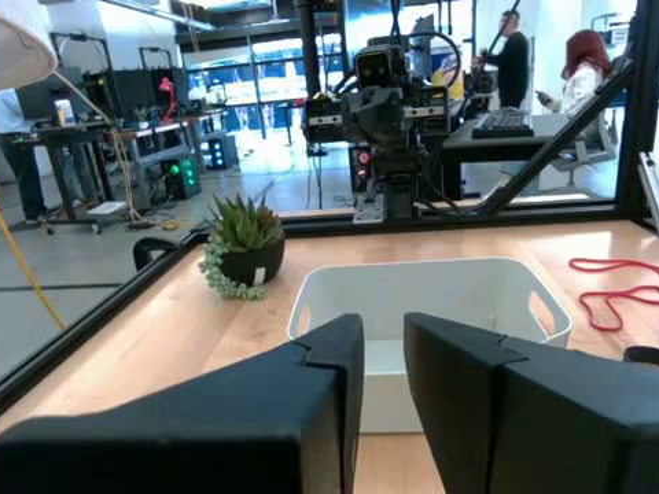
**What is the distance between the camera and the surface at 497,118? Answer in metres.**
1.298

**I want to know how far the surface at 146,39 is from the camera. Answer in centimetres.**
457.0

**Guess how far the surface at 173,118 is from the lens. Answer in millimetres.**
4457

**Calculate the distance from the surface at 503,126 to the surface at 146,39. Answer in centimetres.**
449.3

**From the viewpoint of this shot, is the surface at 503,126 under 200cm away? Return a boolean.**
true

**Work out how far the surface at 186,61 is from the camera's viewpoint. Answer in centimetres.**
449.9

